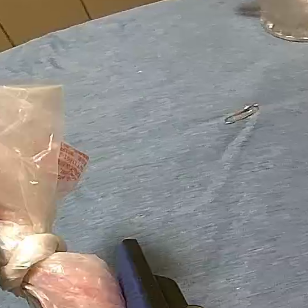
Estimate the camera's range to the paper clip at (241, 114). Use a full sentence.
Answer: The camera is separated from the paper clip at (241, 114) by 25.1 centimetres.
Need depth of point (227, 219) from the camera. Use a full sentence.
Answer: Relative to the camera, point (227, 219) sits at a depth of 20.1 centimetres.
How far into the scene is point (306, 99), counting from the camera? Use a full sentence.
Answer: From where the picture was taken, point (306, 99) is about 24.4 centimetres away.
whats closer to the camera point (60, 169) or point (55, 27)
Use a full sentence.
Answer: Out of point (60, 169) and point (55, 27), closest to the camera is point (60, 169).
